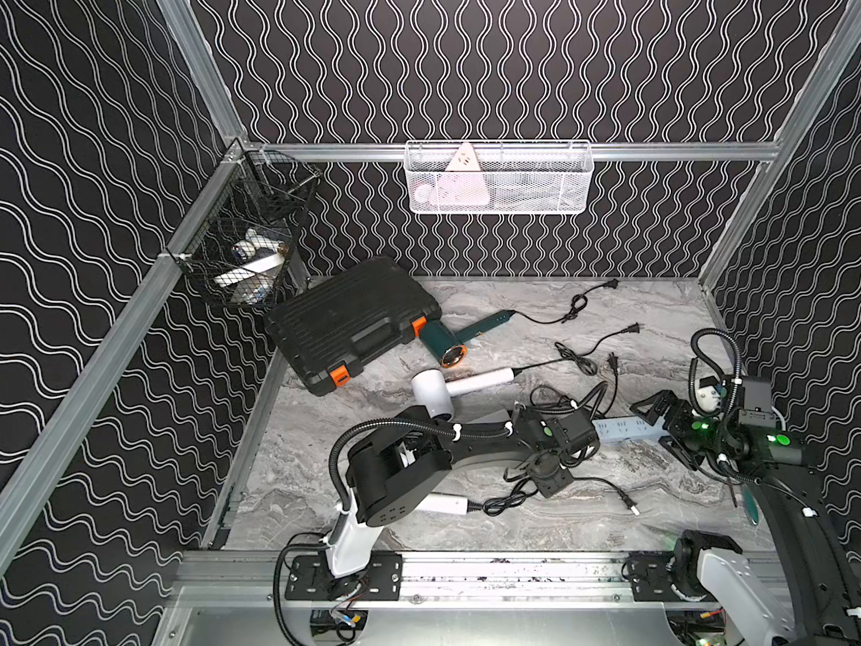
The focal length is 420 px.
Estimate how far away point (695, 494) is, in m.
0.86
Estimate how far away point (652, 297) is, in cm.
119.8
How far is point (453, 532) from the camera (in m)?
0.81
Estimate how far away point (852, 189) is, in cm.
77.1
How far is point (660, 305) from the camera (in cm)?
117.5
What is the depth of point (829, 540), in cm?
45.4
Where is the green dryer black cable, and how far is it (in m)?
(579, 301), 1.174 m
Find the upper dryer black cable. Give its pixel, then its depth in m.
(583, 361), 1.037 m
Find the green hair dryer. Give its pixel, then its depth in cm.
(449, 346), 99.3 cm
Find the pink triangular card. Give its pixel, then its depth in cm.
(462, 182), 87.4 cm
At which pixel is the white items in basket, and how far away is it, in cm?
(259, 259), 77.5 cm
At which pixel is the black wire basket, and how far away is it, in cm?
(236, 248), 85.4 cm
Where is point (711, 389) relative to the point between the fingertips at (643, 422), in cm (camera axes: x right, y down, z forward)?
9.2, -7.2, -6.5
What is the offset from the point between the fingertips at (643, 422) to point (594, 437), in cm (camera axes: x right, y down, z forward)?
-11.5, 0.6, -8.4
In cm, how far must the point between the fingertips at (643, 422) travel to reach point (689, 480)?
19.7
